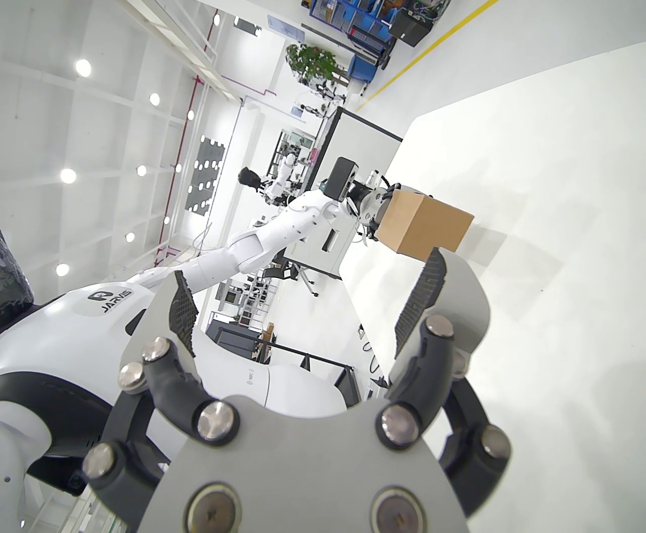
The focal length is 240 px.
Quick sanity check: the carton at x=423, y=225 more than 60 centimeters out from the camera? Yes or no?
No
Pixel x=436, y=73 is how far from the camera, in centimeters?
Roughly 222.2 centimeters.
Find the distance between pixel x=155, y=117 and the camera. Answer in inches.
Looks like 181.0 inches.
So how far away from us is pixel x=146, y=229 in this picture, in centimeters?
The depth is 560.2 centimeters.
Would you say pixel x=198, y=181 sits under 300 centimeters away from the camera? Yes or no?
No
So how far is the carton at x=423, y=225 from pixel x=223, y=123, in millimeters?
Looks like 6832 millimeters.
